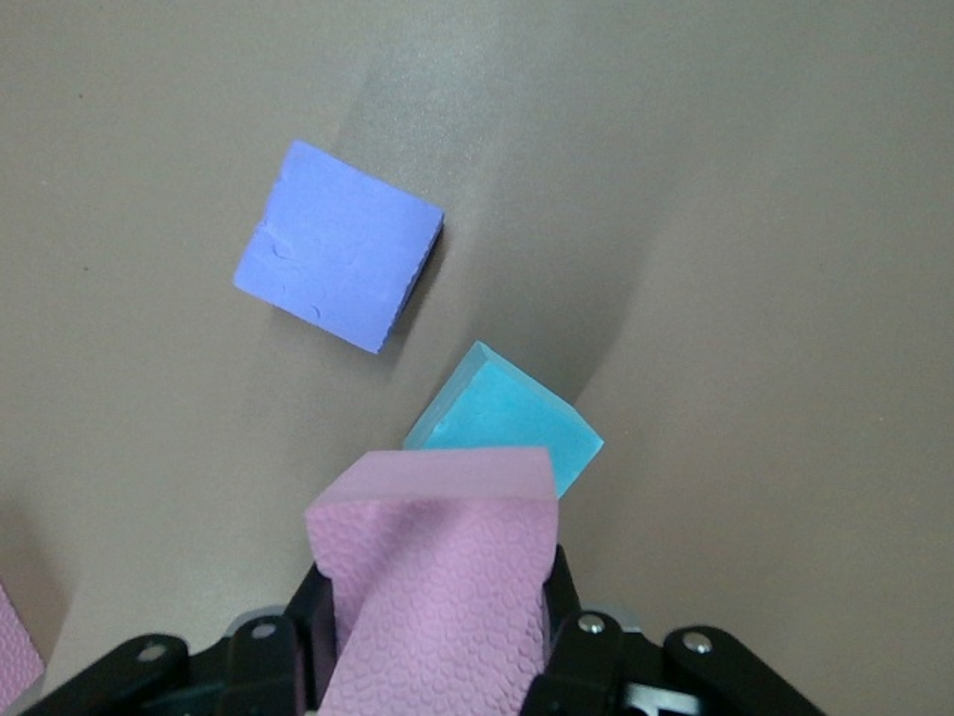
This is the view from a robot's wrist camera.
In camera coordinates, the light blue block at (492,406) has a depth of 8.8 in.
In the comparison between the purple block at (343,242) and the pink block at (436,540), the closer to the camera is the pink block.
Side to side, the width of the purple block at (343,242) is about 2.3 in.
